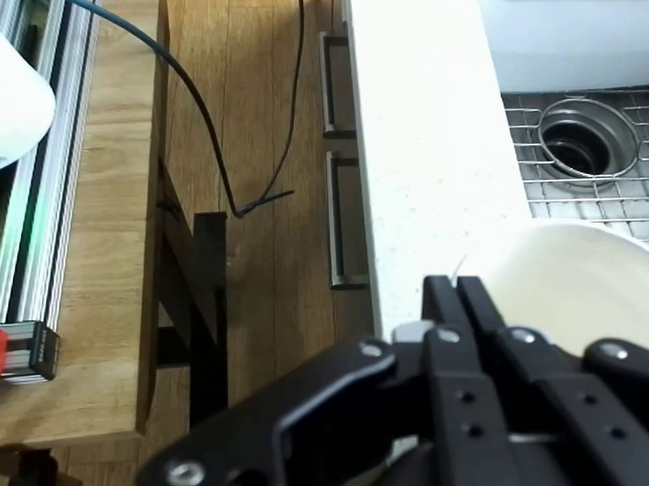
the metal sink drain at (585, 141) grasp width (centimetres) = 11.8
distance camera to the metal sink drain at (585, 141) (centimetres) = 70.1
